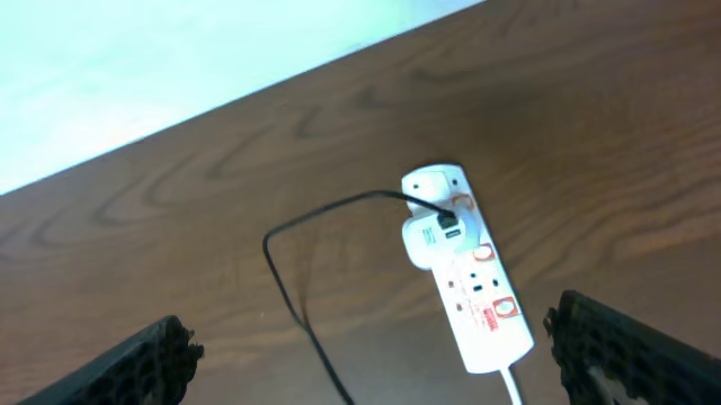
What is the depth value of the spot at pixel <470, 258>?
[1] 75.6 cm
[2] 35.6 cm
[2] 35.6 cm

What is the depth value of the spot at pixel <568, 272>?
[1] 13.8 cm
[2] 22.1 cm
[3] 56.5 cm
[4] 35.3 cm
[4] 35.3 cm

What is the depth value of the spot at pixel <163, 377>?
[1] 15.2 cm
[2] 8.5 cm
[2] 8.5 cm

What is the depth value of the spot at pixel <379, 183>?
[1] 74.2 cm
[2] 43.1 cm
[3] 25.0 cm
[2] 43.1 cm

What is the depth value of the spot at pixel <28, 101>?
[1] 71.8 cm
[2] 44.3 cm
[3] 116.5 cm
[2] 44.3 cm

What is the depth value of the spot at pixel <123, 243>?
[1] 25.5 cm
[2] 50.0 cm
[2] 50.0 cm

